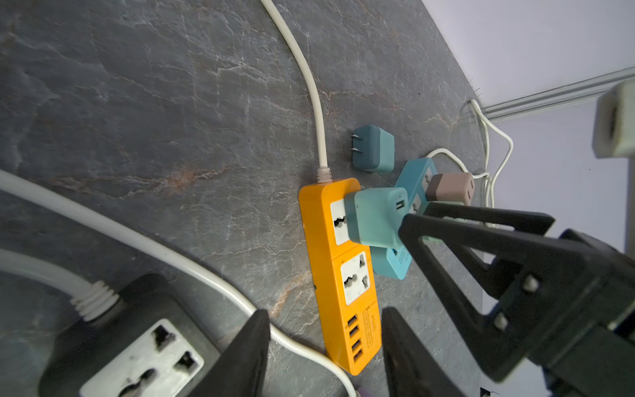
- If a depth map placed the black strip located at 137,357 at the distance where the orange strip located at 317,241 really is, would the mapped distance for the black strip located at 137,357 be too high or too low?
- Too high
- To approach the black strip located at 137,357 from its side facing toward the gripper, should you come in from the left or right, in the camera's view?
- Right
- Is more or less of the black strip located at 137,357 found on the photo's left half than on its right half?
- More
- Towing the orange strip located at 317,241 and the black strip located at 137,357 away from the lens together, is the black strip located at 137,357 the trailing one?
- Yes
